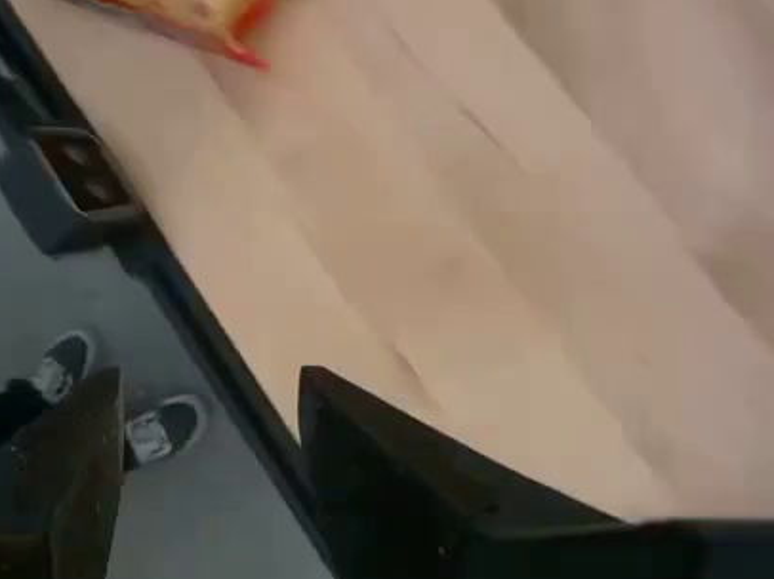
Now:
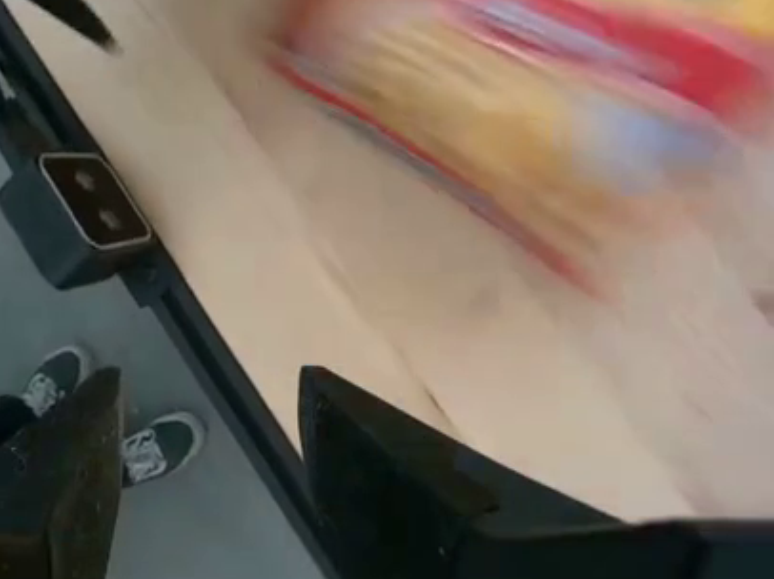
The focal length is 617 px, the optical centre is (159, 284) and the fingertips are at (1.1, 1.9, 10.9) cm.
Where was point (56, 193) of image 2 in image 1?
[48, 167]
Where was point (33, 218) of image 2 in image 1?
[26, 191]
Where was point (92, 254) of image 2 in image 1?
[81, 223]
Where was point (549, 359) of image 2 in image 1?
[515, 326]
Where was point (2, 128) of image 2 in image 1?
out of view
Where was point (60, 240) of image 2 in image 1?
[51, 213]
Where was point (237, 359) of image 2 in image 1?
[233, 344]
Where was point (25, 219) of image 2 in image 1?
[19, 193]
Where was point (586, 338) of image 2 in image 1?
[548, 304]
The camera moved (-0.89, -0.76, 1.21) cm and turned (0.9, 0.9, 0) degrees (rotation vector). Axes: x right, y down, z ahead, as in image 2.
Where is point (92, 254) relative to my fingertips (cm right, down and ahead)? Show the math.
In image 1: (81, 223)
Lens distortion: small
Without the rotation = (81, 223) rotated by (-0.9, -0.9, 0) degrees = (71, 233)
Disparity in x = 71 - 92 = -21 px
Pixels from centre = 71 - 159 = -88 px
Depth = (focal length * move right - pixels from centre * move ahead) / disparity = (617 * (-0.89) - (-88) * 1.21) / (-21) = (-549.13 - (-106.48)) / (-21) = -442.65 / (-21) = 21.1 cm
Right of the camera = (x - centre x) * depth / focal length = (92 - 159) * 21.1 / 617 = -2.3 cm
Down from the camera = (y - centre y) * depth / focal length = (254 - 284) * 21.1 / 617 = -1.0 cm
Offset = (right, down, depth) - fingertips = (-2.3, -1.0, 21.1) - (1.1, 1.9, 10.9) = (-3.4, -2.9, 10.2) cm
Between the fingers? no
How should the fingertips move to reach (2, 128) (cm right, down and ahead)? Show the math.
In image 1: out of view, so can't triangulate
Estimated depth: about 25.1 cm
Right of the camera = (x - centre x) * depth / focal length = (2 - 159) * 25.1 / 617 = -6.4 cm
Down from the camera = (y - centre y) * depth / focal length = (128 - 284) * 25.1 / 617 = -6.3 cm
Offset = (right, down, depth) - fingertips = (-6.4, -6.3, 25.1) - (1.1, 1.9, 10.9) = (-7.5, -8.2, 14.2) cm
Between the fingers? no
